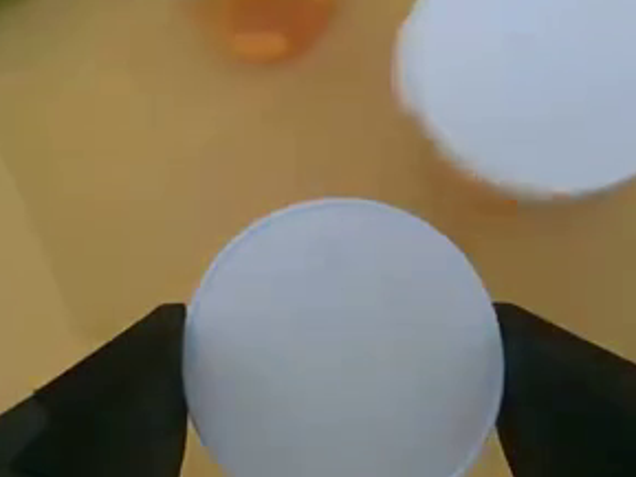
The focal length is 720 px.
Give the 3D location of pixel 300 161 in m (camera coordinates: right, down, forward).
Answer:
(-0.005, -0.020, 0.182)

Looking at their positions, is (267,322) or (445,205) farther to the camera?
(445,205)

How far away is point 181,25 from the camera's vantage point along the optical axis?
18.7 cm

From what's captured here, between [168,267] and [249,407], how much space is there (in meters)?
0.093

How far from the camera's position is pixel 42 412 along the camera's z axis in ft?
0.231

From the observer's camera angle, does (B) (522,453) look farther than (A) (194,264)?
No

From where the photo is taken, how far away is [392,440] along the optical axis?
3.92 inches

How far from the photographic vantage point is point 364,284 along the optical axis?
0.333 feet

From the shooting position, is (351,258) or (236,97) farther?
(236,97)

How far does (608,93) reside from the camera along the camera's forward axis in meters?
0.107

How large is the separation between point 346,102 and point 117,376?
0.117 metres

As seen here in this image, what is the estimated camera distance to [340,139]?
0.592ft

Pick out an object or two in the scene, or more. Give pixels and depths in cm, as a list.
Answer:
- white-capped bottle (342, 359): 10.1 cm

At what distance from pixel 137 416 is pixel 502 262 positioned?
117mm

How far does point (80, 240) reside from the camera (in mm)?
189

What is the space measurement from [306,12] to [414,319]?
3.91 inches

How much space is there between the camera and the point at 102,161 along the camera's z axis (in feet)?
0.621

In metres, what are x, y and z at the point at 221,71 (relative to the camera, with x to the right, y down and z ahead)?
(-0.026, -0.044, 0.185)
